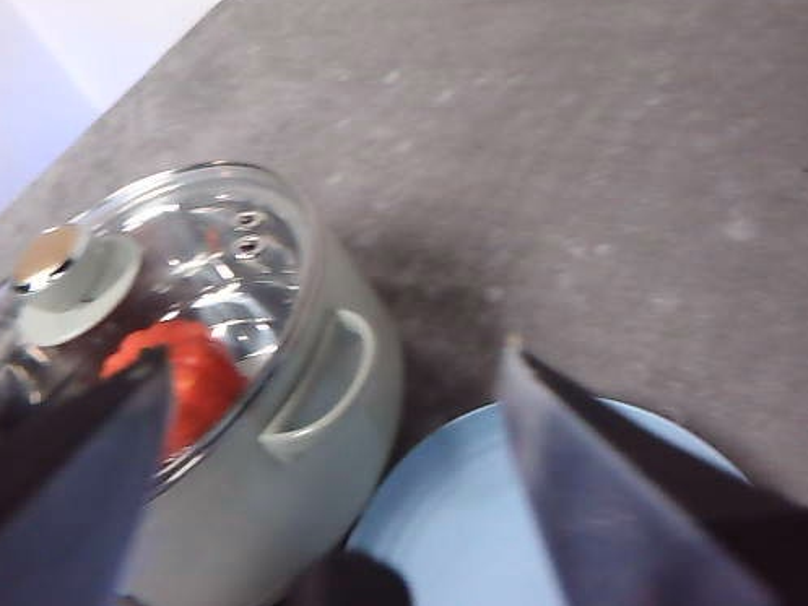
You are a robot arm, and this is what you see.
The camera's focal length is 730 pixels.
how much to move the arm left or right and up or down so it lines up with the blue plate at [449, 523]
Answer in centimetres. Leave out the unit. Count right and up as positive. Answer: (5.8, -20.9)
how much to move the arm left or right and up or down so it lines up with the handle at [286, 444]
Answer in centimetres. Leave out the unit. Use signs: + is right and up. Answer: (-2.1, -13.0)
How far forward, along the gripper's axis, is the handle at [286, 444] from the tips of the jaws in centimetres? Leave out the unit. Answer: 14.3
Would a 9 centimetres advance of the TCP along its approach vector fall short of the blue plate at [449, 523]? (Y/N) Answer: Y
